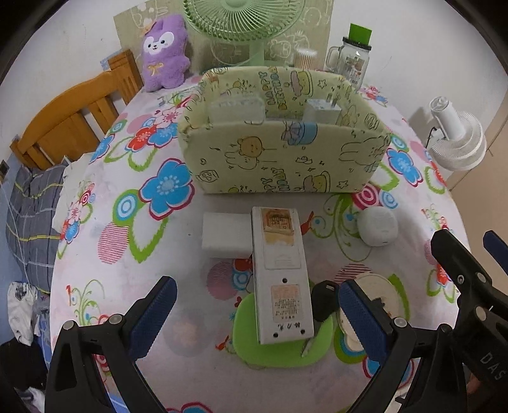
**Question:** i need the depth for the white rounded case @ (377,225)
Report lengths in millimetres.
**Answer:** Looks like 186 mm.

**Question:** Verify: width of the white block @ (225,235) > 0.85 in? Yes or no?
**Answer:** yes

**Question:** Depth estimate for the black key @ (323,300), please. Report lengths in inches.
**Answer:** About 6.4 in from the camera.

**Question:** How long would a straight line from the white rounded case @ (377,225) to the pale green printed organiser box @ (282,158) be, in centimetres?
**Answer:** approx 12.8 cm

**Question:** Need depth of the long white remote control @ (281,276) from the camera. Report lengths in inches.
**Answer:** It's about 6.0 in away.

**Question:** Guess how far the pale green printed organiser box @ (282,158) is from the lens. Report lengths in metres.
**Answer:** Around 0.164 m.

